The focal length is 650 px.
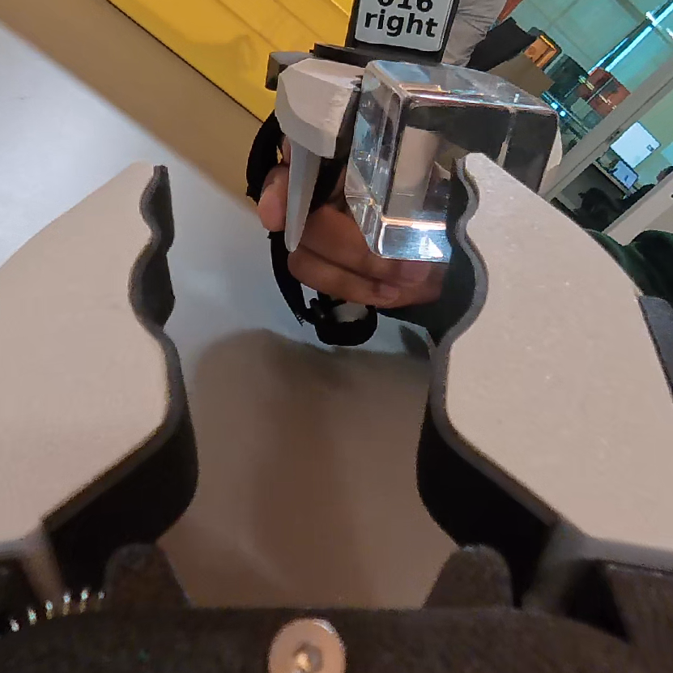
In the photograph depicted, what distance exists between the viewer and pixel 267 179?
0.222m

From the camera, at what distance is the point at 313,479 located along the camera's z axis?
25.2cm

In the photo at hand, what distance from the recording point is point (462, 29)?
1991 mm

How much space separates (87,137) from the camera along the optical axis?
0.945 ft

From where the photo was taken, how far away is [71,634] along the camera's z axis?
0.185 feet

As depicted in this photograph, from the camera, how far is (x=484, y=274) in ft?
0.316

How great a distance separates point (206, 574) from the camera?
194 millimetres

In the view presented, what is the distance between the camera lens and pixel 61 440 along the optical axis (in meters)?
0.074

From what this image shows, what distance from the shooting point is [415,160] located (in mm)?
140
